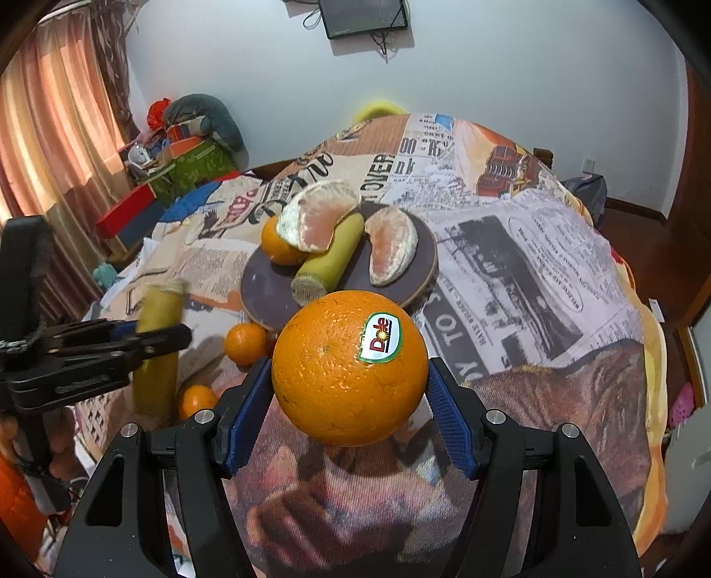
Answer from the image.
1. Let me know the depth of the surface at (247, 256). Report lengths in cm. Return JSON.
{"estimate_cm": 30.9}
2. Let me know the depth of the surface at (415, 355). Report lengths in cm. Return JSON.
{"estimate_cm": 9.7}
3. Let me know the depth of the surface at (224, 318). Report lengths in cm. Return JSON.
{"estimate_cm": 25.2}
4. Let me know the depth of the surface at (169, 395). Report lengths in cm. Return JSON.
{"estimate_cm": 16.7}
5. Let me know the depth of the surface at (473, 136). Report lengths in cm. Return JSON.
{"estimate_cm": 49.0}
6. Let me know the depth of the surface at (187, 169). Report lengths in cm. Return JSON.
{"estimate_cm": 124.2}
